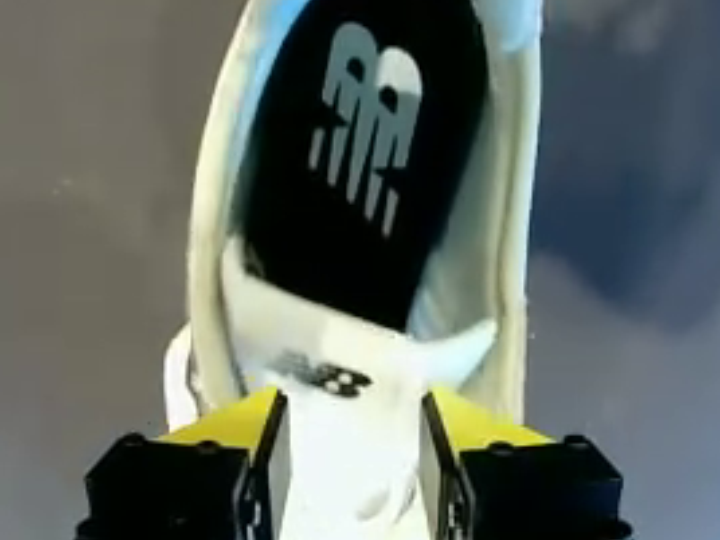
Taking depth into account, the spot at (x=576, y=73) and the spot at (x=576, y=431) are 16.3 centimetres apart.
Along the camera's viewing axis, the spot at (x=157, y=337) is 22.3 centimetres out.
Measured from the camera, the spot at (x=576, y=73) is 19.6 centimetres away.
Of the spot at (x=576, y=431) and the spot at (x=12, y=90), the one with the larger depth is the spot at (x=576, y=431).
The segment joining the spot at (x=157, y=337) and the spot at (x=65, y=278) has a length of 4.6 centimetres.
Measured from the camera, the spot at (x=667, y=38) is 19.2 centimetres away.
